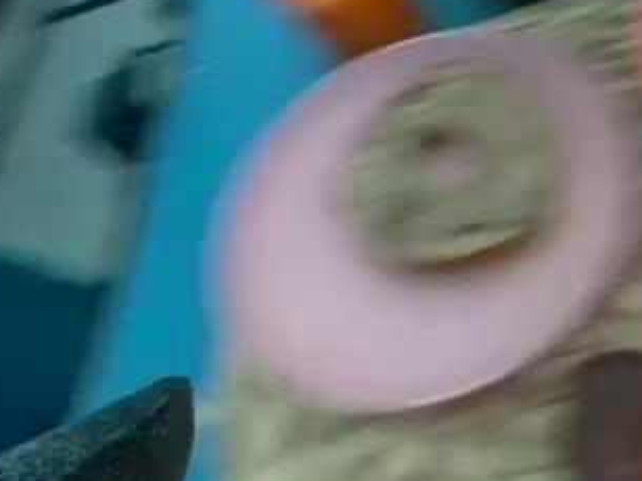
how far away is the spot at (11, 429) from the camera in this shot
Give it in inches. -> Looks like 23.7 in.
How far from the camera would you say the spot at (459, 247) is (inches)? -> The depth is 11.1 in.
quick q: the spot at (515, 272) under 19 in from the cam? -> Yep.
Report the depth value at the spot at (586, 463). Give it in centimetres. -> I'd estimate 17.5 cm.
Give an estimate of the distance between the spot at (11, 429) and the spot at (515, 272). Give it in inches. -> approx 19.7 in
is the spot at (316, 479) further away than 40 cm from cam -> Nope.
